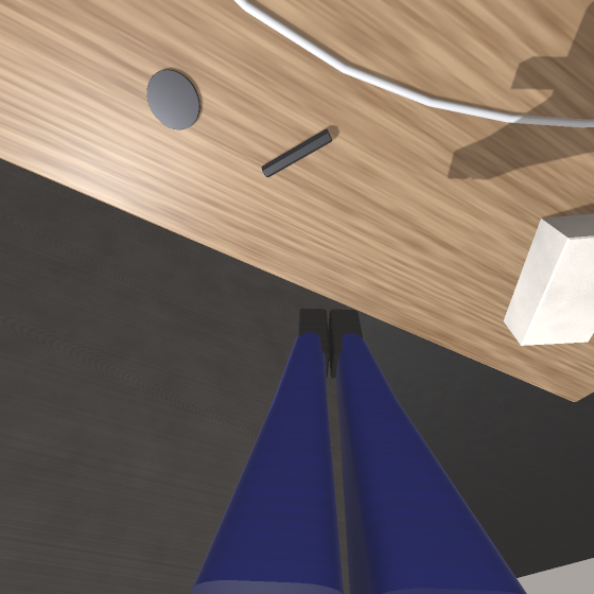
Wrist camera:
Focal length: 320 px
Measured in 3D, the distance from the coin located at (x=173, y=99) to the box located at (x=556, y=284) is 229 millimeters.
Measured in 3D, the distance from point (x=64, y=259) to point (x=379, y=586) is 663 millimeters.
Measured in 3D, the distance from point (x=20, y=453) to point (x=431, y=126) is 479 millimeters.
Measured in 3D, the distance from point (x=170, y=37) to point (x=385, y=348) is 1536 millimeters.
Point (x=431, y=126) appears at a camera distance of 162 millimeters.
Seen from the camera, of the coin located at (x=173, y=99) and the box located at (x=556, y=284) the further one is the box.
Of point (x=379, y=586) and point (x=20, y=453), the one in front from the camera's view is point (x=379, y=586).
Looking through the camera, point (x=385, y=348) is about 1556 millimeters away.
